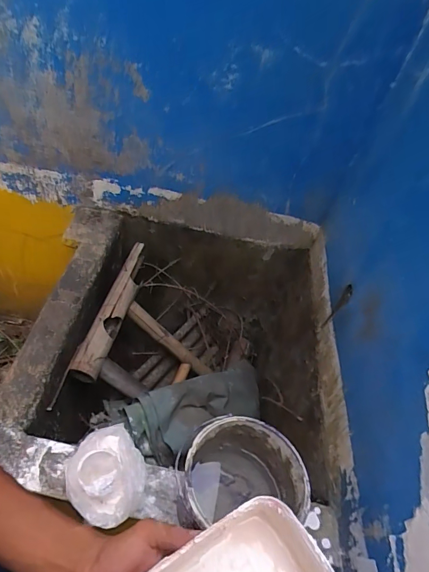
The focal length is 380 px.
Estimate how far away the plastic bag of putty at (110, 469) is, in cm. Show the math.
Endpoints: (107, 427), (107, 529)
True size ≈ 18.3 cm
Size in pixels = 529 − 427 = 102 px
Depth = focal length × true size ÷ size in pixels = 380 × 18.3 ÷ 102 = 68.2 cm
